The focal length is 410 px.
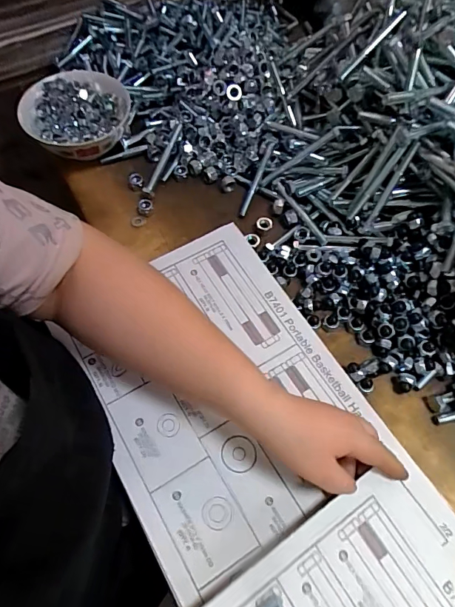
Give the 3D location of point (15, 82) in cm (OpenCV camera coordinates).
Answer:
(-29.8, -31.0, 58.7)

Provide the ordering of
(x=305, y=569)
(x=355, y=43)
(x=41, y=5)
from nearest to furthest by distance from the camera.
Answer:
(x=305, y=569), (x=355, y=43), (x=41, y=5)

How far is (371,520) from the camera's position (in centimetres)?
32.8

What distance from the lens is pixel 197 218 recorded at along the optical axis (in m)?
0.50

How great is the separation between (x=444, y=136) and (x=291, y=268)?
0.21 metres

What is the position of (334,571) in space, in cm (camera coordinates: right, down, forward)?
(8.1, 20.4, 31.1)

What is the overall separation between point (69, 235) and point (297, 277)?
0.835ft

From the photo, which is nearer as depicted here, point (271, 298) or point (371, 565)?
point (371, 565)

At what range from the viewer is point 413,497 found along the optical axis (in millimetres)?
343

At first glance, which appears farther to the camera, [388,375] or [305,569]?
[388,375]

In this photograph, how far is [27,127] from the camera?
495 millimetres

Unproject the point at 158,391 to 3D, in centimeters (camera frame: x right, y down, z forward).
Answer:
(-6.5, 8.2, 38.6)

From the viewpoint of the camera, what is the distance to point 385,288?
435mm

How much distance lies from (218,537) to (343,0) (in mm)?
741

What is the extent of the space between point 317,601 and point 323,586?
11 mm

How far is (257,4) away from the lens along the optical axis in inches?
27.17

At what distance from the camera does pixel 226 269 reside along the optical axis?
1.470 ft

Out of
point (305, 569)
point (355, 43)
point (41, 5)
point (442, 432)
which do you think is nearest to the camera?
point (305, 569)

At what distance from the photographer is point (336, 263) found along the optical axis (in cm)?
44.7

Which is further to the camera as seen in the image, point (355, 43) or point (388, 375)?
point (355, 43)

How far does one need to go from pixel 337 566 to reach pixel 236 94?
1.697 ft

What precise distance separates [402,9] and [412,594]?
1.765 feet

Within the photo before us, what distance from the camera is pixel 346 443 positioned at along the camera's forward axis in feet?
1.00
